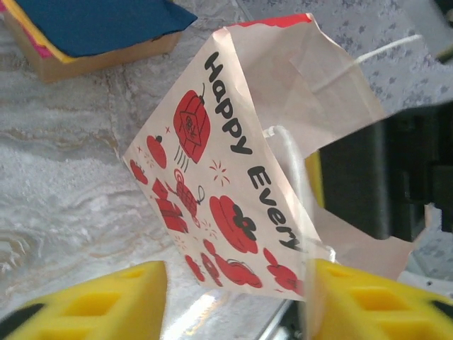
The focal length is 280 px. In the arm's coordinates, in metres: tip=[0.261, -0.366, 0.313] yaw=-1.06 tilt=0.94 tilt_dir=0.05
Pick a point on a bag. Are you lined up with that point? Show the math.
Bag: pixel (205, 166)
Going straight down, the gripper lands at: (106, 273)
Offset right in the picture ~ 0.036 m
Offset up in the picture ~ 0.080 m
Picture right, in the arm's axes = (cos(yaw), sin(yaw)) = (cos(-1.06), sin(-1.06)) = (0.489, -0.872)
Picture up, in the arm's axes = (-sin(yaw), cos(yaw)) = (0.872, 0.489)
Move = offset right * picture right + offset up * picture up = 0.036 * (0.489, -0.872) + 0.080 * (0.872, 0.489) = (0.087, 0.008) m
Target = tip + move = (0.261, -0.366) + (0.087, 0.008) = (0.348, -0.358) m
Length of the move = sqrt(0.087**2 + 0.008**2) = 0.087 m
Lined up (within 0.02 m)? 0.087 >= 0.02, so no
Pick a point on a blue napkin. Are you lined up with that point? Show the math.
Blue napkin: pixel (82, 27)
Going straight down, the gripper lands at: (106, 273)
Offset right in the picture ~ -0.079 m
Offset up in the picture ~ 0.279 m
Picture right, in the arm's axes = (cos(yaw), sin(yaw)) = (cos(-1.06), sin(-1.06)) = (0.489, -0.872)
Picture up, in the arm's axes = (-sin(yaw), cos(yaw)) = (0.872, 0.489)
Move = offset right * picture right + offset up * picture up = -0.079 * (0.489, -0.872) + 0.279 * (0.872, 0.489) = (0.205, 0.205) m
Target = tip + move = (0.261, -0.366) + (0.205, 0.205) = (0.466, -0.161) m
Length of the move = sqrt(0.205**2 + 0.205**2) = 0.290 m
Lined up (within 0.02 m)? 0.290 >= 0.02, so no
